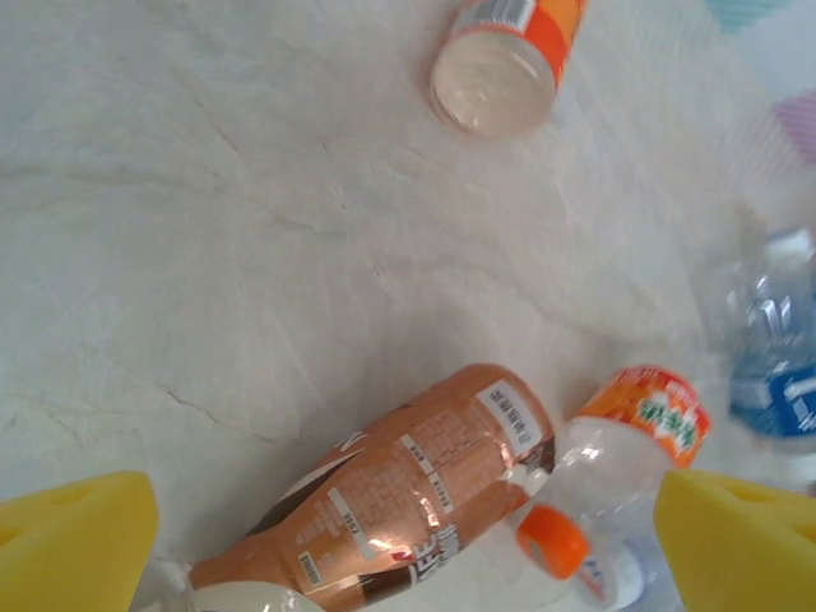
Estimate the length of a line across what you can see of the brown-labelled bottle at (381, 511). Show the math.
Physical size: about 11.3 cm
Edges: (282, 585), (536, 397)
Apparent size = sqrt((536 - 282)^2 + (585 - 397)^2) = 316 px
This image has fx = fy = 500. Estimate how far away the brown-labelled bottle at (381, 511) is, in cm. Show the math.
Depth = focal length * physical size / apparent size = 500 * 11.3 / 316 = 17.9 cm
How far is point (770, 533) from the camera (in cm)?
6.6
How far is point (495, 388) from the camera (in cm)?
19.7
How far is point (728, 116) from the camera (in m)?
0.424
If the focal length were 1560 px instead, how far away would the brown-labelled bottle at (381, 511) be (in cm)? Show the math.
Depth = focal length * physical size / apparent size = 1560 * 11.3 / 316 = 55.8 cm
